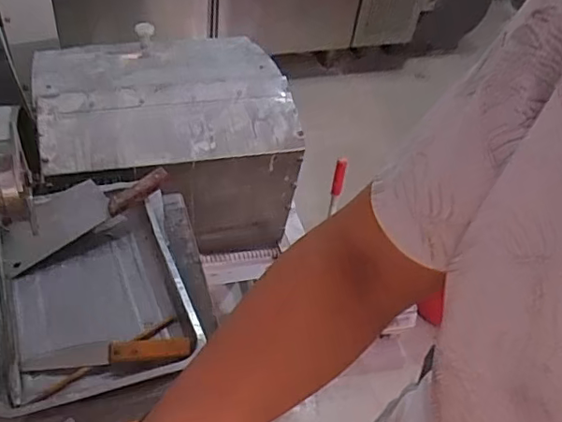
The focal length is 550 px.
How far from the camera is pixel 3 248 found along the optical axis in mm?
816

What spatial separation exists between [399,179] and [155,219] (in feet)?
2.183

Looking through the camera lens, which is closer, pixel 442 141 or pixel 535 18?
pixel 535 18

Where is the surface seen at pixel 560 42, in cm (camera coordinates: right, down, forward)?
(11.3, -6.7, 25.1)

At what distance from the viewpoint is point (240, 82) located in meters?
1.229

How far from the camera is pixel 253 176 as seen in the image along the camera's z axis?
1.216 meters

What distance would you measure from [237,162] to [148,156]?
190mm

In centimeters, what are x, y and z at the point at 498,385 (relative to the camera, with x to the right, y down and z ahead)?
(11.9, 9.7, 30.9)

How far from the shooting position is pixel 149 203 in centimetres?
93.5

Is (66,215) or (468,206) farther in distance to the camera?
(66,215)

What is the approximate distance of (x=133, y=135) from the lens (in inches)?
42.44

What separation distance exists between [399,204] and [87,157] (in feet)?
2.770

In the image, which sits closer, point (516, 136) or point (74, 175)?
point (516, 136)

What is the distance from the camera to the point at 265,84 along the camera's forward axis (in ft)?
4.093

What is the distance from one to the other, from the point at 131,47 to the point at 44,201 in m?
0.555

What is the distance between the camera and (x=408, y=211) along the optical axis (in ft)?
1.056

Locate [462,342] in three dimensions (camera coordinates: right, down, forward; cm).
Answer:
(10.6, 8.0, 33.2)

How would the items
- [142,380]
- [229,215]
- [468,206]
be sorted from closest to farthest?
[468,206] < [142,380] < [229,215]

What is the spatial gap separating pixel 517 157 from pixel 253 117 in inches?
37.42

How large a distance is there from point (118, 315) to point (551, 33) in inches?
27.26

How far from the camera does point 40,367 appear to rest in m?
0.692

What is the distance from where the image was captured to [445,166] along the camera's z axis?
0.300 metres

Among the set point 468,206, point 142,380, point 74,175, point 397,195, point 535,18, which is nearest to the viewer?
point 535,18
